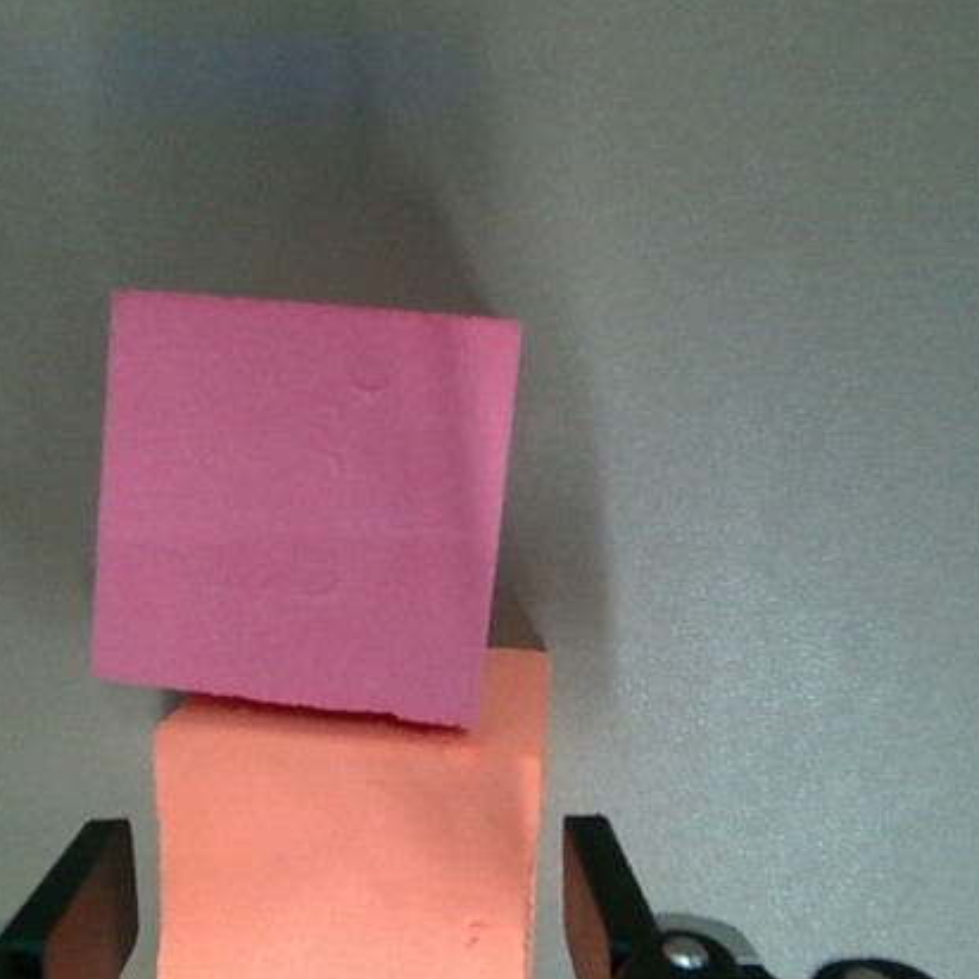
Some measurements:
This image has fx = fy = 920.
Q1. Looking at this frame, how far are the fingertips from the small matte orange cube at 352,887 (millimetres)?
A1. About 25 mm.

